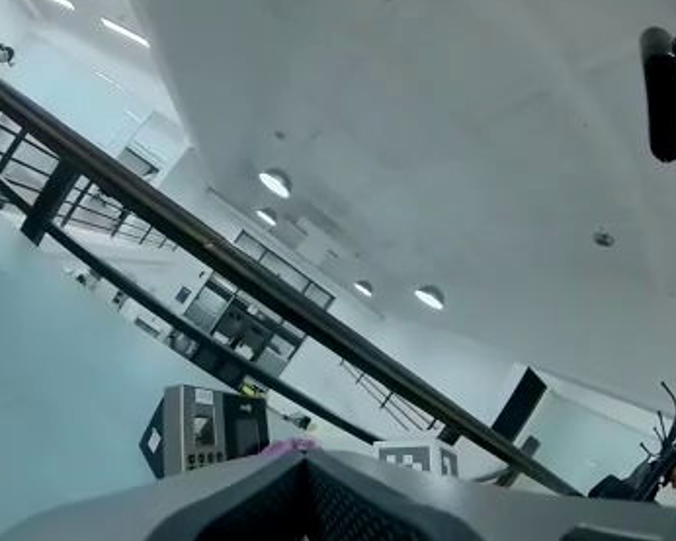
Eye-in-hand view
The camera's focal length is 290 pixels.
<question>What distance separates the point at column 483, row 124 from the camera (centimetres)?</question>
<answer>273.6 centimetres or so.</answer>
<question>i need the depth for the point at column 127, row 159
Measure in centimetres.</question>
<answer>445.7 centimetres or so.</answer>
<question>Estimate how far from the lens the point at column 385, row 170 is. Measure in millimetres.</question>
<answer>About 4091 millimetres.</answer>
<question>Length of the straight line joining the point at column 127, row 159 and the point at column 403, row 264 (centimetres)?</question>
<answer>roughly 553.9 centimetres</answer>
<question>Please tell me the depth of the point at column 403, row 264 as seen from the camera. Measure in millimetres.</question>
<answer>Somewhere near 5679 millimetres.</answer>
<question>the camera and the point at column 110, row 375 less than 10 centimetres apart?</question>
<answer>Nope.</answer>
